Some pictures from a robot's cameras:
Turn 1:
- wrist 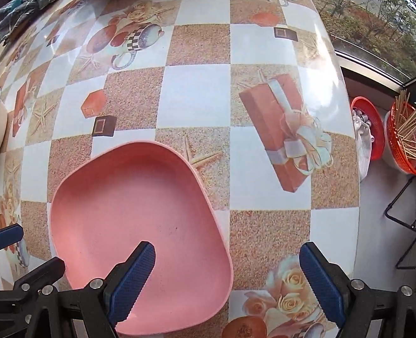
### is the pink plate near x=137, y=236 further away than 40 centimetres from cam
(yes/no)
No.

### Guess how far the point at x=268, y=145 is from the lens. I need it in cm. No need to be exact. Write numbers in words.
Seventeen centimetres.

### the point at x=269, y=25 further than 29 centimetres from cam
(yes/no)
No.

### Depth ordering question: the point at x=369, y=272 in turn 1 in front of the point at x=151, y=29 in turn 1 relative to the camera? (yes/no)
No.

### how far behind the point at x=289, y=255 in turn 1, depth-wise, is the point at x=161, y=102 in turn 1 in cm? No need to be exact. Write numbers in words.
Three centimetres.

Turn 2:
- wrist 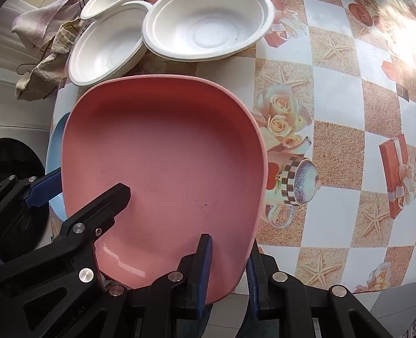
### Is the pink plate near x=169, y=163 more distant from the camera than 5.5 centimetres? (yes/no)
Yes.

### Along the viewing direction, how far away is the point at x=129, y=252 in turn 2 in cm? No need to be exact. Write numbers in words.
Thirteen centimetres.

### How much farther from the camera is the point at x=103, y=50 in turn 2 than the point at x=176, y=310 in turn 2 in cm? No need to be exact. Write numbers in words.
Sixteen centimetres.

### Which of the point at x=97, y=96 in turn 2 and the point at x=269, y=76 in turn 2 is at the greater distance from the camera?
The point at x=269, y=76 in turn 2.

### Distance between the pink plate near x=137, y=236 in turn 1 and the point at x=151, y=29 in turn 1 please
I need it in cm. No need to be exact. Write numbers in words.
Twenty-four centimetres.

